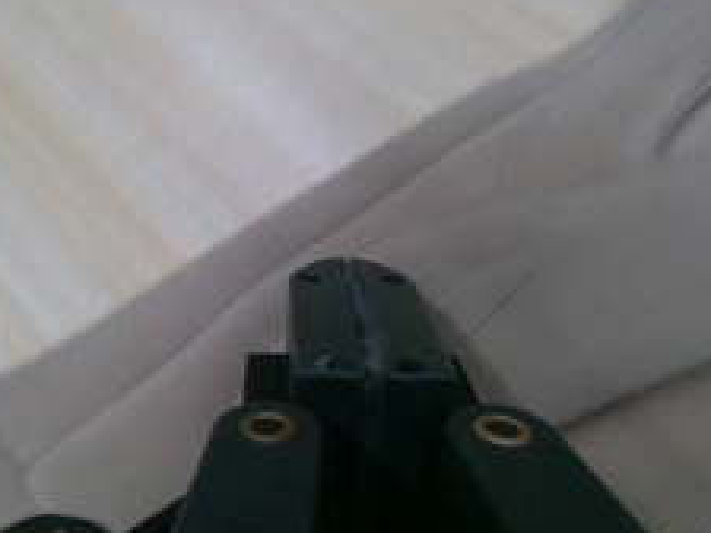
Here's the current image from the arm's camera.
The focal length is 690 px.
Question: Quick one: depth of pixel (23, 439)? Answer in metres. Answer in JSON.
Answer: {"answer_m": 0.093}

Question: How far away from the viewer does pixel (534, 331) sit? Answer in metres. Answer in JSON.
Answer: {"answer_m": 0.115}

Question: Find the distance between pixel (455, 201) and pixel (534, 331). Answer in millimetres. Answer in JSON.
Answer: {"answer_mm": 27}

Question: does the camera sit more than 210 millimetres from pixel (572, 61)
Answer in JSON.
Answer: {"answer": false}

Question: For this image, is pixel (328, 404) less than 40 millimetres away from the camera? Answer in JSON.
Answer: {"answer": false}

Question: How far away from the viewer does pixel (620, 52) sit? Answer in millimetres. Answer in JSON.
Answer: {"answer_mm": 142}

